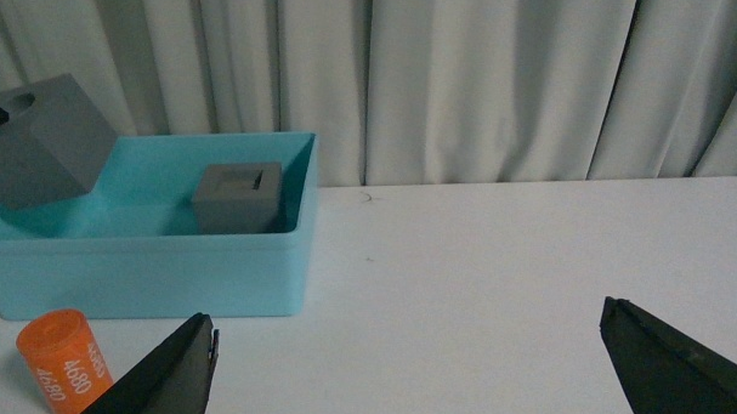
the orange cylinder seen at (58,347) left/right from fingers:
21.4 cm to the left
Wrist image vertical direction from the gripper axis for the orange cylinder seen at (58,347):
Down
gripper approach distance the orange cylinder seen at (58,347):
16.8 cm
